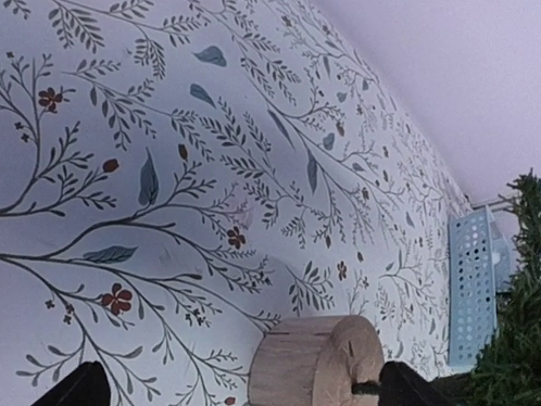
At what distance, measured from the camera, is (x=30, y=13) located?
154 mm

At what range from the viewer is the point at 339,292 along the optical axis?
31.2 cm

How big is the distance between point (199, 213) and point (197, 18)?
15.1 centimetres

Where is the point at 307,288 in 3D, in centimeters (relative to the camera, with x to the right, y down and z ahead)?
(2.9, 6.6, 28.1)

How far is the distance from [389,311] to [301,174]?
192 mm

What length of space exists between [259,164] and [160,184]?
0.288 feet

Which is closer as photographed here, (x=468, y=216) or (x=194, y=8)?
(x=194, y=8)

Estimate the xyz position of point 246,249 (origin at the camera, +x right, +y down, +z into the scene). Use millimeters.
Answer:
(-16, 30, 240)

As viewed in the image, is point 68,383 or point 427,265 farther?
point 427,265

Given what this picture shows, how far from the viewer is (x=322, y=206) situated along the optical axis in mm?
320

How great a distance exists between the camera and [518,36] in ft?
1.439

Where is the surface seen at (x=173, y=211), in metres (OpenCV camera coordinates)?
(-0.054, 0.005, 0.203)

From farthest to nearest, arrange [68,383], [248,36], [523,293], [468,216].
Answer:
1. [468,216]
2. [248,36]
3. [523,293]
4. [68,383]

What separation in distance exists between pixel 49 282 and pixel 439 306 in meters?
0.540

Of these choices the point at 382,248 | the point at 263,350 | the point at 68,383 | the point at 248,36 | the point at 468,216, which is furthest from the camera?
the point at 468,216

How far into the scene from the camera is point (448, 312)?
556mm

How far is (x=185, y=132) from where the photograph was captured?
22.2cm

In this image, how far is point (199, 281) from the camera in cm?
20.6

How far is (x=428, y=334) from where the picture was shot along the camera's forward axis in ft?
1.527

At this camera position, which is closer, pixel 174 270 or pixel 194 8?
pixel 174 270

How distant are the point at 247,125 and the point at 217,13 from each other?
3.99 inches

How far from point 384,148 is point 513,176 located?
0.573m

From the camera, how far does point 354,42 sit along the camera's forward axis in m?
0.506
